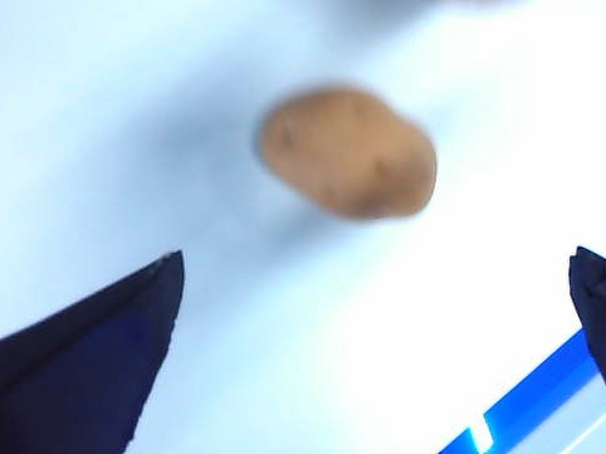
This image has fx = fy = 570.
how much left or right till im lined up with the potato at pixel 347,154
0.014 m to the left.
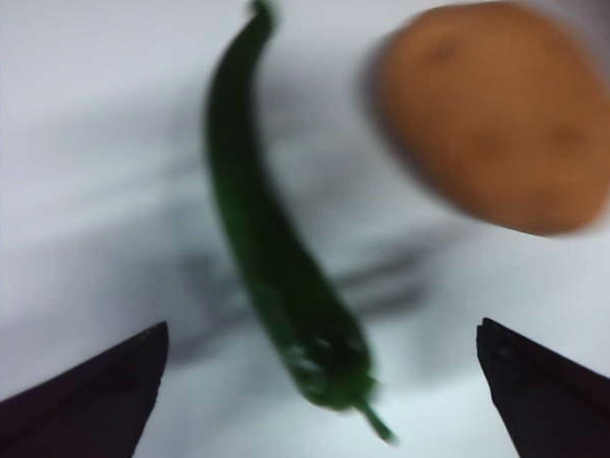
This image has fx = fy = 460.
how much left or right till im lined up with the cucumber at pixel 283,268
0.015 m to the left.
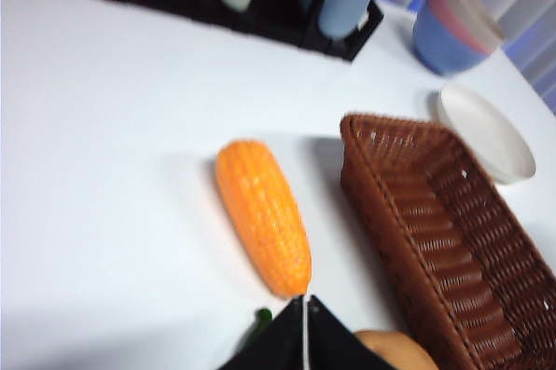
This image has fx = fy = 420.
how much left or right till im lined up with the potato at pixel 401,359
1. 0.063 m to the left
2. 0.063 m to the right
2
